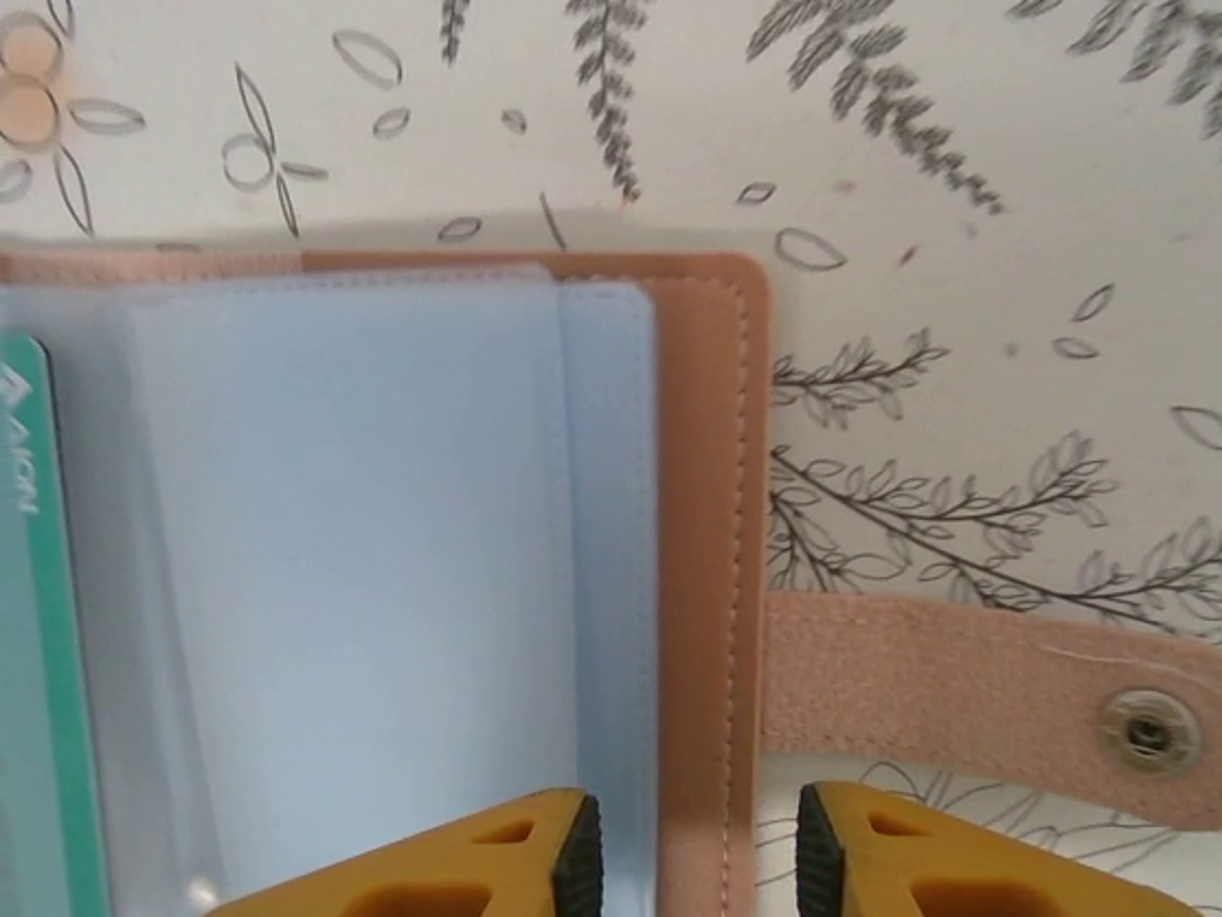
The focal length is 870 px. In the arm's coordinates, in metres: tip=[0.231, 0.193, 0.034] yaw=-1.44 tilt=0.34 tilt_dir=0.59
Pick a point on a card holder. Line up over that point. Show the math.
Card holder: at (705, 431)
Going straight down, the gripper lands at: (723, 749)
Offset right in the image ≈ -0.001 m
Offset up in the image ≈ 0.043 m
Image right, in the arm's axes = (cos(yaw), sin(yaw)) = (cos(-1.44), sin(-1.44)) = (0.130, -0.991)
Image up, in the arm's axes = (-sin(yaw), cos(yaw)) = (0.991, 0.130)
Move = offset right · image right + offset up · image up = -0.001 · (0.130, -0.991) + 0.043 · (0.991, 0.130) = (0.042, 0.007) m
New position = tip + move = (0.231, 0.193) + (0.042, 0.007) = (0.273, 0.200) m
Length of the move = √(0.042² + 0.007²) = 0.043 m
Lined up already (within 0.02 m)? 0.043 ≥ 0.02, so no
